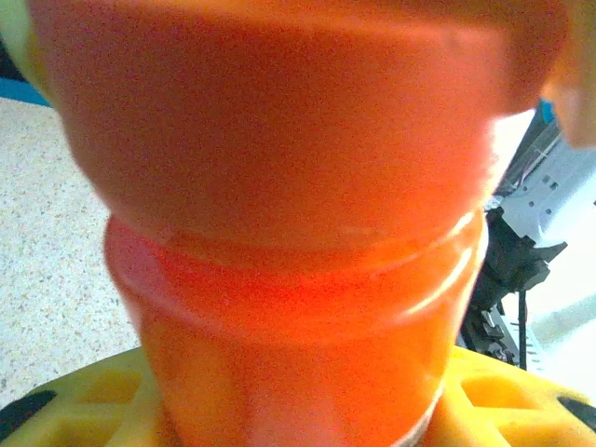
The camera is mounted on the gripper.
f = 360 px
distance from camera to the spot at pixel column 88, row 283? In cm, please. Just the number. Answer: 36.2
Out of the spot at pixel column 450, row 370 and the spot at pixel column 579, row 287, which is closer in? Answer: spot at pixel column 450, row 370
depth from camera for the spot at pixel column 265, row 384
In cm, please. Just the number. Answer: 4.9
